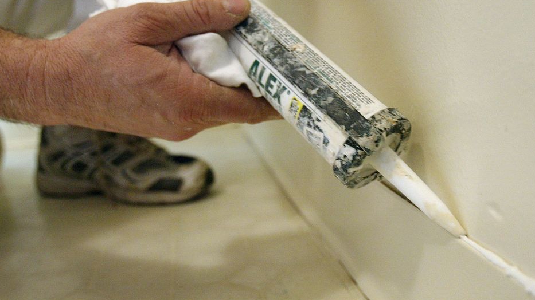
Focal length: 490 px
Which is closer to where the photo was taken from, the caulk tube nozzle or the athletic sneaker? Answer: the caulk tube nozzle
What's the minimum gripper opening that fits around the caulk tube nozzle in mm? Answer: approximately 15 millimeters
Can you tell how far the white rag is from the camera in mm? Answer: approximately 391 millimeters
